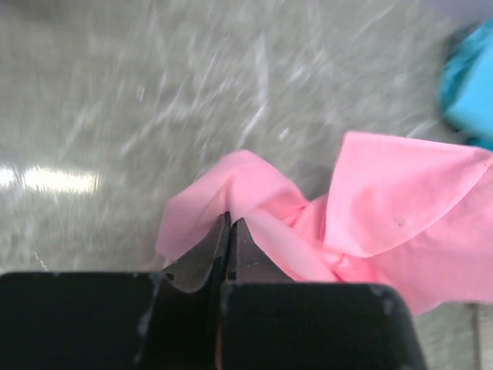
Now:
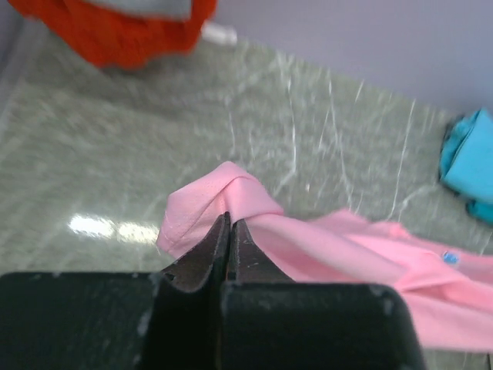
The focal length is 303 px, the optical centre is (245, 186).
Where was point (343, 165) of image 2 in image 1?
[330, 97]
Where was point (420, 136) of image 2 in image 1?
[420, 53]
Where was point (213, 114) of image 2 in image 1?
[122, 15]
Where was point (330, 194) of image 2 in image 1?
[314, 142]
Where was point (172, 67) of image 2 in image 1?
out of view
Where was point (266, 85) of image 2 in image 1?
out of view
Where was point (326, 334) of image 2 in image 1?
on the gripper
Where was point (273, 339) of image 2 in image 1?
on the gripper
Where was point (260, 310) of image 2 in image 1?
on the gripper
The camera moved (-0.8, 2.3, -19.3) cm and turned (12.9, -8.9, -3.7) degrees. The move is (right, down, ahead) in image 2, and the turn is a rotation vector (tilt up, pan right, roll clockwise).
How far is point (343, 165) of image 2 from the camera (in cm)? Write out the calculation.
In image 1: (330, 97)
Lens distortion: small
Without the rotation = (330, 97) rotated by (-12.9, 8.9, 3.7) degrees = (383, 172)
Disparity in x = 383 - 343 = 40 px
Pixels from centre = 383 - 245 = 138 px
Depth = (focal length * move right - pixels from centre * move ahead) / disparity = (303 * (-0.8) - 138 * (-19.3)) / 40 = (-242.4 - (-2663.4)) / 40 = 2421 / 40 = 60.5 cm
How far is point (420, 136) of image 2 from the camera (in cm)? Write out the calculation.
In image 1: (420, 53)
Lens distortion: small
Without the rotation = (420, 53) rotated by (-12.9, 8.9, 3.7) degrees = (481, 132)
Disparity in x = 481 - 420 = 61 px
Pixels from centre = 481 - 245 = 236 px
Depth = (focal length * move right - pixels from centre * move ahead) / disparity = (303 * (-0.8) - 236 * (-19.3)) / 61 = (-242.4 - (-4554.8)) / 61 = 4312.4 / 61 = 70.7 cm
